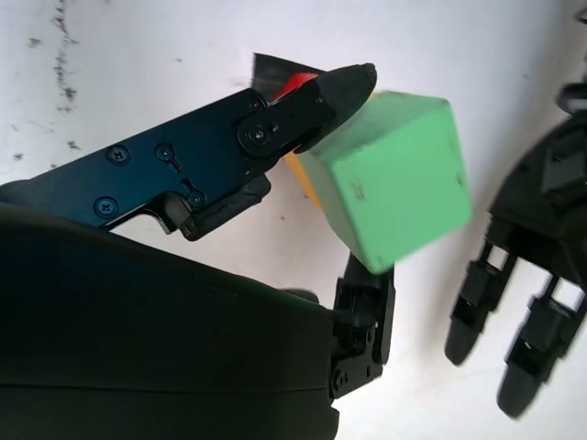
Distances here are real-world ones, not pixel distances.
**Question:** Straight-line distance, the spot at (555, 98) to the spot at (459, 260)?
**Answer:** 0.168 metres

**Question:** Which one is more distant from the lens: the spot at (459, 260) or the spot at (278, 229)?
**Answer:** The spot at (459, 260)

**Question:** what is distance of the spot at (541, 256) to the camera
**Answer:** 0.207 metres

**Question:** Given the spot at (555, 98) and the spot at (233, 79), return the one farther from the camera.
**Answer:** The spot at (555, 98)

